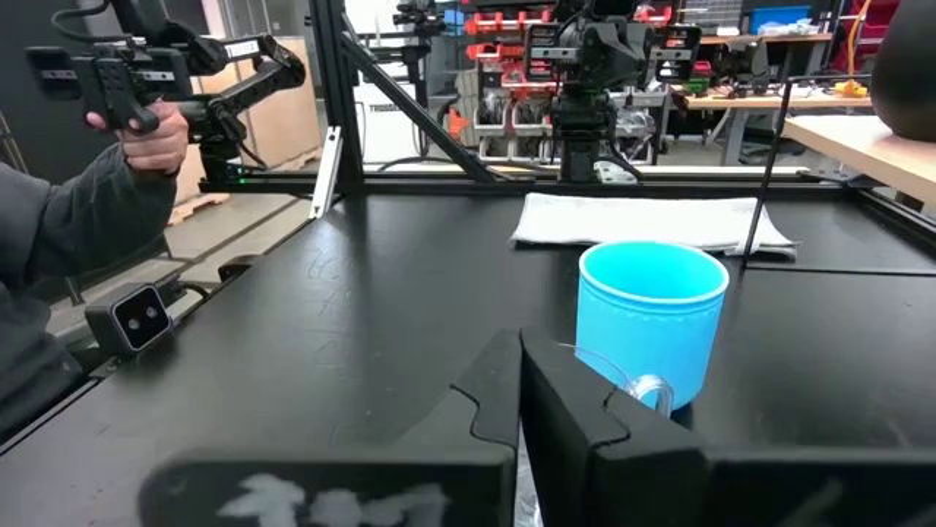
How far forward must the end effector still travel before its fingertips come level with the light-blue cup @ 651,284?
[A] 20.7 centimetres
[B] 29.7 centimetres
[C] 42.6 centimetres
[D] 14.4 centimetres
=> A
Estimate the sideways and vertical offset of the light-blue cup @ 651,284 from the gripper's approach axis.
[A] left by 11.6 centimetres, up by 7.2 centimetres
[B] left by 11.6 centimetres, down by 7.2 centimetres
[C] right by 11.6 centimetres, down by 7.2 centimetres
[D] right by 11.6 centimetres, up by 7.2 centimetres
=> C
